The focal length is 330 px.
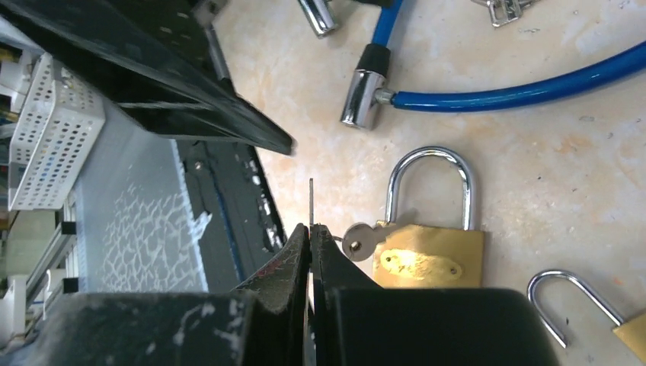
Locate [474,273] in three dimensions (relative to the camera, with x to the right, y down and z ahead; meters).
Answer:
(0.084, 0.049, 0.182)

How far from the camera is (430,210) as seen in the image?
214mm

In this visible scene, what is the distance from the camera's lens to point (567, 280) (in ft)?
0.543

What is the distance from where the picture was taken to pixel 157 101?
145mm

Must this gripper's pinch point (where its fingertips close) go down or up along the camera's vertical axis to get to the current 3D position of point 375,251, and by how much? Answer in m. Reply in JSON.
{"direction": "down", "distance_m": 0.023}

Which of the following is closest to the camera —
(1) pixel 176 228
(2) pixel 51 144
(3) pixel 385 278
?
(3) pixel 385 278

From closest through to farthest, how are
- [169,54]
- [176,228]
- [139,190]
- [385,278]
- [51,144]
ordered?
[169,54], [385,278], [176,228], [139,190], [51,144]

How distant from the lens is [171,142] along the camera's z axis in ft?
1.468

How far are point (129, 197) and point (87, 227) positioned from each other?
0.185 metres

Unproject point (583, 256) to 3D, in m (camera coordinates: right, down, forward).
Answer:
(0.130, 0.035, 0.162)

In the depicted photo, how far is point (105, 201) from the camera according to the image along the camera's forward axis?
57.6 centimetres

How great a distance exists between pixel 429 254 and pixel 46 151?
28.42 inches

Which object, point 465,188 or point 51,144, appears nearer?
point 465,188

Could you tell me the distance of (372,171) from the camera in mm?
246

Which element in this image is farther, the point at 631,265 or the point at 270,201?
the point at 270,201

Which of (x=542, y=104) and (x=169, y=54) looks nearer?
(x=169, y=54)

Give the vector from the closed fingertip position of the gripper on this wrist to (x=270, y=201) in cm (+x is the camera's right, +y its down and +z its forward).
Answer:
(-4.6, -0.5, 16.7)

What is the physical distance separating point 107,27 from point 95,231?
605 millimetres

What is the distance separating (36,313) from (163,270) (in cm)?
51.6

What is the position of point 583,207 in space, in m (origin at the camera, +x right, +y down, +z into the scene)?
(0.132, 0.011, 0.164)

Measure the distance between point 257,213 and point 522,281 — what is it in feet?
0.743

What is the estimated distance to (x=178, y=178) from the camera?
1.382ft

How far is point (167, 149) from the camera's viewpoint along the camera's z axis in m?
0.450

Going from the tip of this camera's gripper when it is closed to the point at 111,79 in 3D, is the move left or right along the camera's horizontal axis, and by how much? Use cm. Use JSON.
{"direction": "left", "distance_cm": 8.5}

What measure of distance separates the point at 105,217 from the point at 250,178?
387mm

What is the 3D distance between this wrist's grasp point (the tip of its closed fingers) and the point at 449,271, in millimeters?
89

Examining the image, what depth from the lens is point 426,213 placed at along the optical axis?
0.216m
